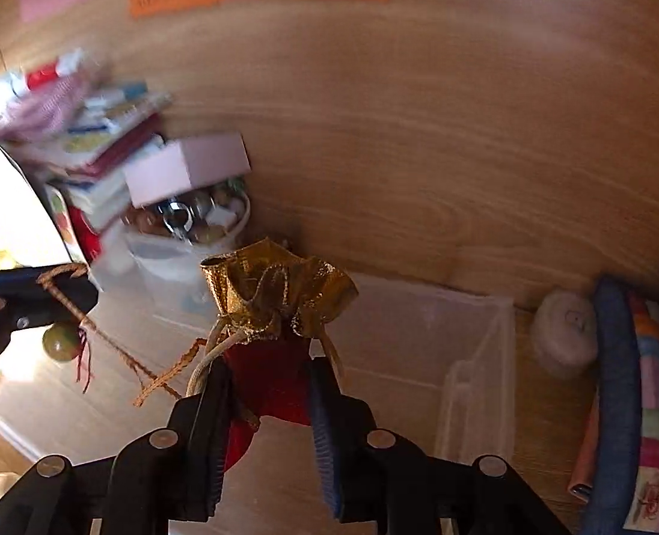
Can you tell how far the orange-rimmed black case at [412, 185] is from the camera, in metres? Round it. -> not in the image
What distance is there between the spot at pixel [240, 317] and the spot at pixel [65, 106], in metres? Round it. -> 0.23
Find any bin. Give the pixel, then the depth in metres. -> [429, 336], 0.23 meters
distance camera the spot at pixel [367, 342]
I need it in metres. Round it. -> 0.24
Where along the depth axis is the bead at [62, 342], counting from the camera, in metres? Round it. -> 0.13
